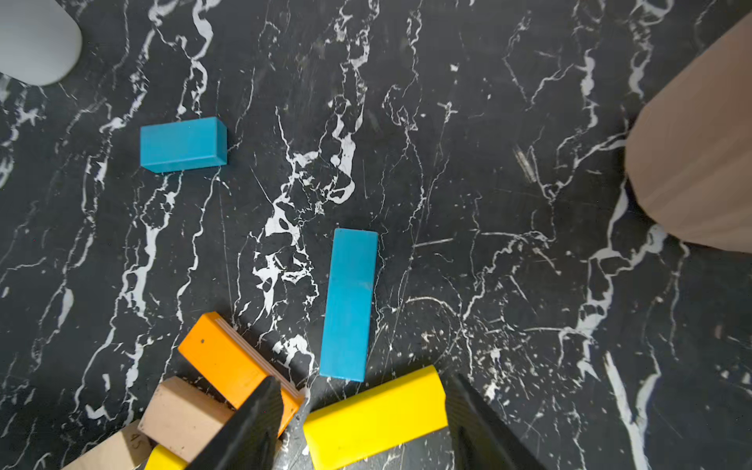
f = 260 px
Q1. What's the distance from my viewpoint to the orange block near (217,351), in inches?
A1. 6.9 inches, roughly.

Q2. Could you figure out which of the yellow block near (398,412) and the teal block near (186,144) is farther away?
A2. The teal block lies farther out.

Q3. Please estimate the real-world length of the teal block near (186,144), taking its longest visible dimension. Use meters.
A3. 0.062 meters end to end.

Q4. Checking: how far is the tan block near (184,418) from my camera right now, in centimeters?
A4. About 17.1 centimeters.

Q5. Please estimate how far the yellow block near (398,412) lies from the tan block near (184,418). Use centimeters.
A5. Just about 13.9 centimeters.

